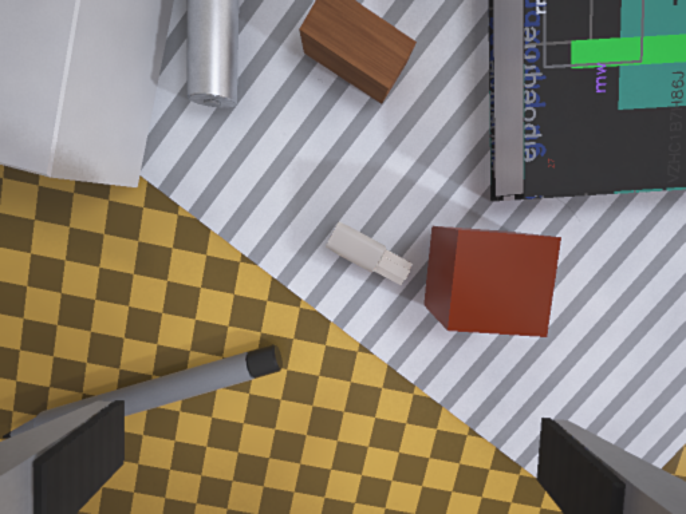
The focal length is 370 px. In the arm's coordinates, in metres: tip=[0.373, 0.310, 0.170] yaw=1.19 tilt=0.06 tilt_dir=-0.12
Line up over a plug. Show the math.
Plug: pixel (367, 253)
Going straight down, the gripper lands at: (334, 315)
Error right in the image ~ 0.014 m
Error up in the image ~ 0.033 m
Image right, in the arm's axes = (cos(yaw), sin(yaw)) = (cos(1.19), sin(1.19)) = (0.372, 0.928)
Image up, in the arm's axes = (-sin(yaw), cos(yaw)) = (-0.928, 0.372)
Move = error right * image right + error up * image up = 0.014 * (0.372, 0.928) + 0.033 * (-0.928, 0.372) = (-0.025, 0.025) m
Target = tip + move = (0.373, 0.310) + (-0.025, 0.025) = (0.348, 0.335) m
Distance to move = sqrt((-0.025)**2 + 0.025**2) = 0.035 m
Lined up to begin with (within 0.02 m)? 0.035 >= 0.02, so no
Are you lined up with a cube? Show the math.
Cube: pixel (492, 280)
Going straight down, the gripper lands at: (334, 315)
Error right in the image ~ 0.061 m
Error up in the image ~ 0.029 m
Image right, in the arm's axes = (cos(yaw), sin(yaw)) = (cos(1.19), sin(1.19)) = (0.372, 0.928)
Image up, in the arm's axes = (-sin(yaw), cos(yaw)) = (-0.928, 0.372)
Move = error right * image right + error up * image up = 0.061 * (0.372, 0.928) + 0.029 * (-0.928, 0.372) = (-0.004, 0.067) m
Target = tip + move = (0.373, 0.310) + (-0.004, 0.067) = (0.369, 0.377) m
Distance to move = sqrt((-0.004)**2 + 0.067**2) = 0.067 m
Lined up (within 0.02 m)? 0.067 >= 0.02, so no
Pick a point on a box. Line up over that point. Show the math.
Box: pixel (79, 86)
Going straight down, the gripper lands at: (334, 315)
Error right in the image ~ -0.091 m
Error up in the image ~ 0.091 m
Image right, in the arm's axes = (cos(yaw), sin(yaw)) = (cos(1.19), sin(1.19)) = (0.372, 0.928)
Image up, in the arm's axes = (-sin(yaw), cos(yaw)) = (-0.928, 0.372)
Move = error right * image right + error up * image up = -0.091 * (0.372, 0.928) + 0.091 * (-0.928, 0.372) = (-0.118, -0.051) m
Target = tip + move = (0.373, 0.310) + (-0.118, -0.051) = (0.255, 0.259) m
Distance to move = sqrt((-0.118)**2 + (-0.051)**2) = 0.129 m
Lined up to begin with (within 0.02 m)? 0.129 >= 0.02, so no
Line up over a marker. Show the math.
Marker: pixel (176, 386)
Going straight down, the gripper lands at: (334, 315)
Error right in the image ~ -0.076 m
Error up in the image ~ -0.035 m
Image right, in the arm's axes = (cos(yaw), sin(yaw)) = (cos(1.19), sin(1.19)) = (0.372, 0.928)
Image up, in the arm's axes = (-sin(yaw), cos(yaw)) = (-0.928, 0.372)
Move = error right * image right + error up * image up = -0.076 * (0.372, 0.928) + (-0.035) * (-0.928, 0.372) = (0.004, -0.084) m
Target = tip + move = (0.373, 0.310) + (0.004, -0.084) = (0.377, 0.226) m
Distance to move = sqrt(0.004**2 + (-0.084)**2) = 0.084 m
Lined up to begin with (within 0.02 m)? 0.084 >= 0.02, so no
